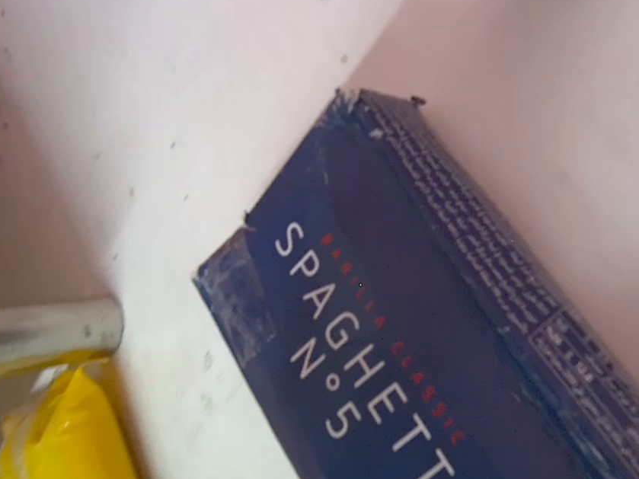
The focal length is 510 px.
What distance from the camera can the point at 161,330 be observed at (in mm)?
212

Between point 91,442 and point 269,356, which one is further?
point 91,442

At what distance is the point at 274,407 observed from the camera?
0.125 meters

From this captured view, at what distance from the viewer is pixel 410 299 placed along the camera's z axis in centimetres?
10.4

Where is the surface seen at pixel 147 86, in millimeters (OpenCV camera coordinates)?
(-66, -57, 217)

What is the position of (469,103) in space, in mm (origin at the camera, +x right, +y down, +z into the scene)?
(40, -33, 130)

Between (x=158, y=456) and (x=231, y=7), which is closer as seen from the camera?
(x=231, y=7)

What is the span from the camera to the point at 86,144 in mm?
245

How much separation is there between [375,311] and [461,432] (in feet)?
0.094

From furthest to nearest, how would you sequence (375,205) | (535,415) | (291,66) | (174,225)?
(174,225) > (291,66) > (375,205) > (535,415)

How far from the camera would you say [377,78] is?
148mm

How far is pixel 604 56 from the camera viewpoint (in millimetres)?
108

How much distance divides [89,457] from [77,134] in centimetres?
12.9

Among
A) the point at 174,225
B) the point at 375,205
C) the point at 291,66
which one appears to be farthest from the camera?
the point at 174,225

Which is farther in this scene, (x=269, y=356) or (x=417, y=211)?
(x=269, y=356)

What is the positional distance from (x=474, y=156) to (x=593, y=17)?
0.041 metres

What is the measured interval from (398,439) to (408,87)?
8.8cm

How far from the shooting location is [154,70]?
0.703ft

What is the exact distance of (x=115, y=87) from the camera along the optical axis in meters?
0.231

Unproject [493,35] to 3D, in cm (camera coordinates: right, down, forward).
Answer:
(4.5, -4.9, 12.6)

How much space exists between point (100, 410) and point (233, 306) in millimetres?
111

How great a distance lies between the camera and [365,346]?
10.9 centimetres

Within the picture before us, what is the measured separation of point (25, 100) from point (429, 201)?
0.805 ft
